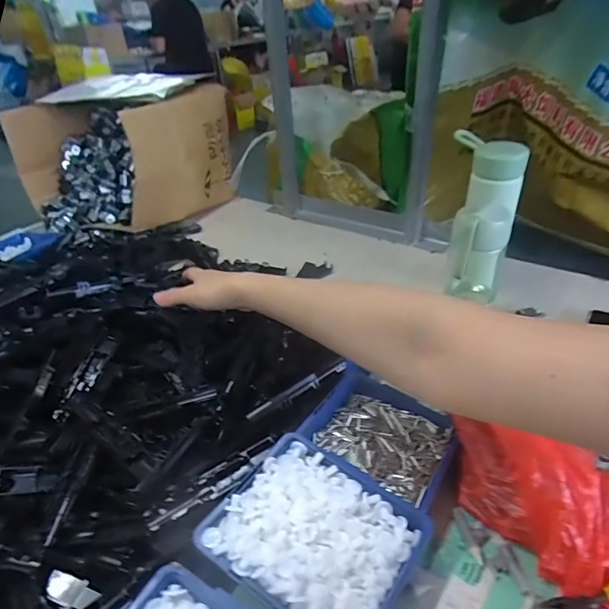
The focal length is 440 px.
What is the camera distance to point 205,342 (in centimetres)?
50.1

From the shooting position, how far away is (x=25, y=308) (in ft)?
1.76

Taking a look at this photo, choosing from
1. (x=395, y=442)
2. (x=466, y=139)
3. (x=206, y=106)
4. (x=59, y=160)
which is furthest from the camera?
(x=59, y=160)

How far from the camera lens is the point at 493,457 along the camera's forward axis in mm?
354

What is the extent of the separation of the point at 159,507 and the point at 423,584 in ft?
0.70

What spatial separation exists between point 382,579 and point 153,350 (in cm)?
34.3

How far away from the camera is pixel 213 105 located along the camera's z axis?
898 millimetres

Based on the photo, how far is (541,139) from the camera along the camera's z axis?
763 millimetres

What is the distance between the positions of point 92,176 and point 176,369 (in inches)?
24.79

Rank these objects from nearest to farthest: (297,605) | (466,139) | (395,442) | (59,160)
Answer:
(297,605)
(395,442)
(466,139)
(59,160)

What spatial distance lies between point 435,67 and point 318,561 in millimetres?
666

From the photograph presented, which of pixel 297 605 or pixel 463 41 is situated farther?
pixel 463 41

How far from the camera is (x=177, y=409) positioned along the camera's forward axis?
1.420 ft

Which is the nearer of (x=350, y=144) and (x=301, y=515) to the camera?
(x=301, y=515)

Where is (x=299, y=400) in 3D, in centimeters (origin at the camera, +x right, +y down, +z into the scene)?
(-0.4, 9.7, 43.0)

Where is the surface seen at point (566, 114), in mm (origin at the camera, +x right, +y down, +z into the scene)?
(395, -279, 702)

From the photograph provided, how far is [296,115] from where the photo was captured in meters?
1.00

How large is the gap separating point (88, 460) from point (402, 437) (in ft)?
0.92

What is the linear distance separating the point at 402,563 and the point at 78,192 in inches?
38.55

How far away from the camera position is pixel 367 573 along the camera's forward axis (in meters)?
0.29

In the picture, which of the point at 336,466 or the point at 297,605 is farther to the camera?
the point at 336,466

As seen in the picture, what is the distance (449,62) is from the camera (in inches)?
26.72

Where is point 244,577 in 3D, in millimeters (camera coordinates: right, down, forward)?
(-40, 185, 278)
